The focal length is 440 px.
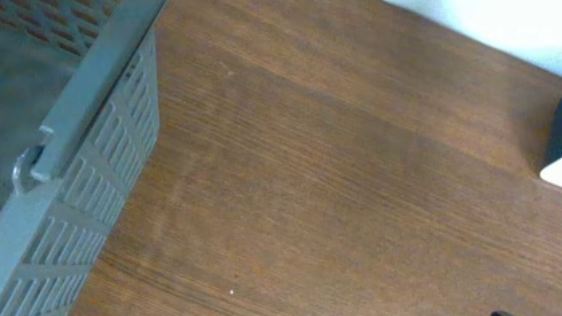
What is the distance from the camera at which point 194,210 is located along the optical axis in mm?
456

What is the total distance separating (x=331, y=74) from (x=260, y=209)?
0.18m

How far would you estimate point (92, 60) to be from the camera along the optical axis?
0.673 ft

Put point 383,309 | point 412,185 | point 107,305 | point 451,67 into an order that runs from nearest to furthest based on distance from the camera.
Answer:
1. point 107,305
2. point 383,309
3. point 412,185
4. point 451,67

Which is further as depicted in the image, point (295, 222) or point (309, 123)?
point (309, 123)

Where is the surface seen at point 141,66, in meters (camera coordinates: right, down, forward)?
(-0.094, -0.061, 0.293)

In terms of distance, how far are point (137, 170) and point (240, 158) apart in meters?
0.11

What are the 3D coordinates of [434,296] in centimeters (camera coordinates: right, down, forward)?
(16.4, 14.8, 45.8)

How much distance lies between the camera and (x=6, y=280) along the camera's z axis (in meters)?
0.18

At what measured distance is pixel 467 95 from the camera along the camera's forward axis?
533 mm

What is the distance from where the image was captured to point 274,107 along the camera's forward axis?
501mm

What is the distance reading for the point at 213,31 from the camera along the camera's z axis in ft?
1.71

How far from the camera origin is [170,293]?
428 millimetres

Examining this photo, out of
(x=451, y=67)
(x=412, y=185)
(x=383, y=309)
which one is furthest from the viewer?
(x=451, y=67)

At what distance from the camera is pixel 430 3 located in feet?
1.77

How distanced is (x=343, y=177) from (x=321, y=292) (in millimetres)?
127

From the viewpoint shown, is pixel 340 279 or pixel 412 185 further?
pixel 412 185

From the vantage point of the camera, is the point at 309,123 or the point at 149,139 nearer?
the point at 149,139

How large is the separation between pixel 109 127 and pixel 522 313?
45.7 cm

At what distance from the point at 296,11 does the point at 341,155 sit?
7.42 inches

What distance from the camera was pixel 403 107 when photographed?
0.52m

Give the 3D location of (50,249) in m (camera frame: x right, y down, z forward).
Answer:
(-0.143, 0.057, 0.261)

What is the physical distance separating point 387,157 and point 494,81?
0.17m
